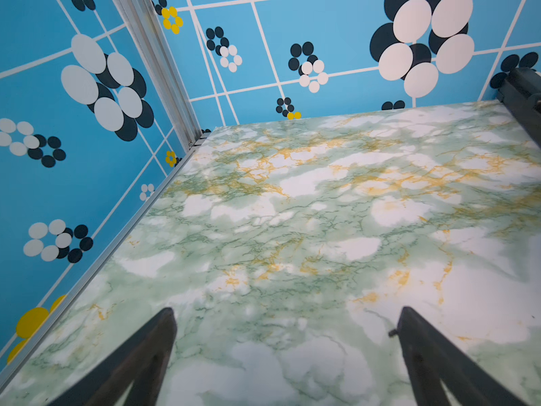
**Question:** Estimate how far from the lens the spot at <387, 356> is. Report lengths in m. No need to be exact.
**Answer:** 0.15 meters

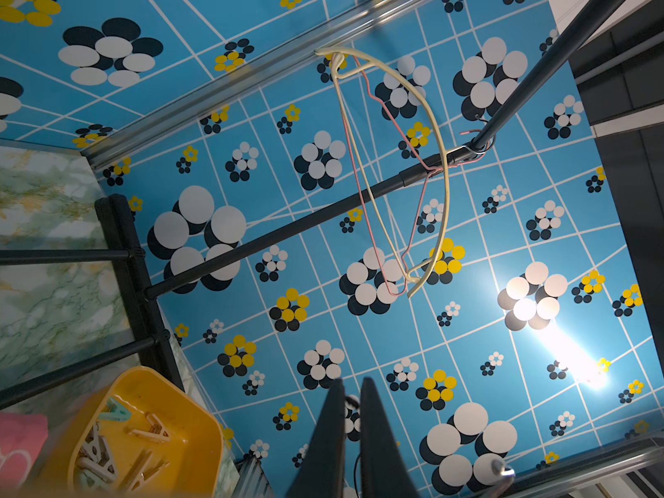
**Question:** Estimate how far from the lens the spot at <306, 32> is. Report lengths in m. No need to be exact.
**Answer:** 0.52 meters

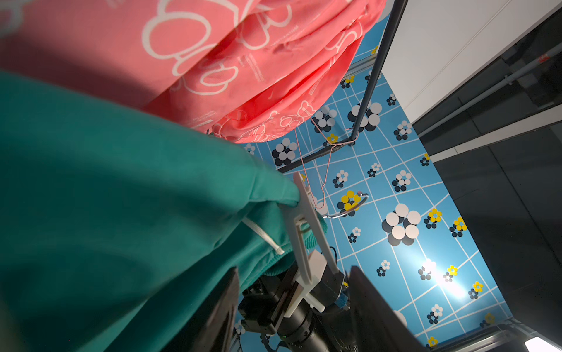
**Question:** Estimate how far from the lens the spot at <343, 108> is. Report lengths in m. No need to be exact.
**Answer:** 0.86 meters

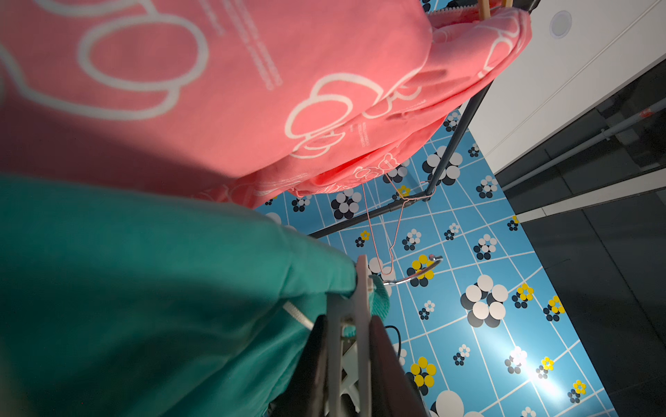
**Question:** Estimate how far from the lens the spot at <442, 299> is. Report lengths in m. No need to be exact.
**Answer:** 0.73 meters

